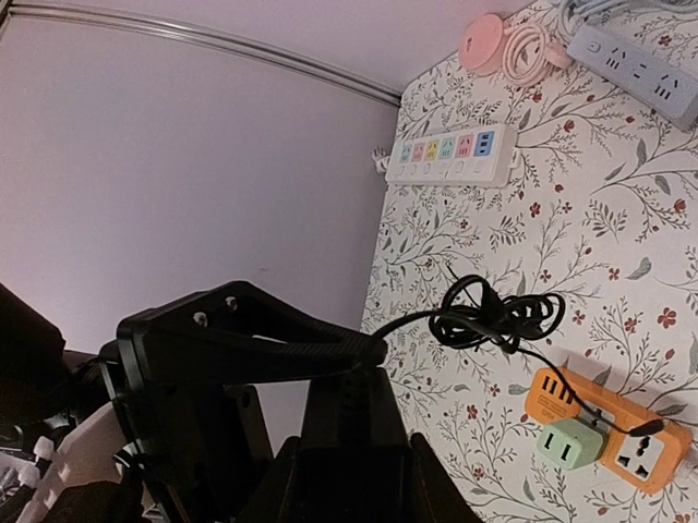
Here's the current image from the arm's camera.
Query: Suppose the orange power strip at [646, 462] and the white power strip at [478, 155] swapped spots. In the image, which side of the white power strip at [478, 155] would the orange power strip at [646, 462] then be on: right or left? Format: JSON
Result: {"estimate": "left"}
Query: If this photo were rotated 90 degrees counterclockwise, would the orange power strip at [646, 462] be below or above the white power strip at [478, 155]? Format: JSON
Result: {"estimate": "above"}
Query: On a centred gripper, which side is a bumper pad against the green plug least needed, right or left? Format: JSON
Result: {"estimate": "left"}
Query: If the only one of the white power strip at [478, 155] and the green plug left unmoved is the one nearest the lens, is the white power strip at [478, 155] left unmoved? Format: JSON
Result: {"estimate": "no"}
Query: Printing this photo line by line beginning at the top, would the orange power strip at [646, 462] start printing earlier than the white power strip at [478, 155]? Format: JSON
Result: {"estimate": "no"}
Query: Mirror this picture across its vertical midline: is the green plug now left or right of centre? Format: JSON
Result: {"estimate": "left"}
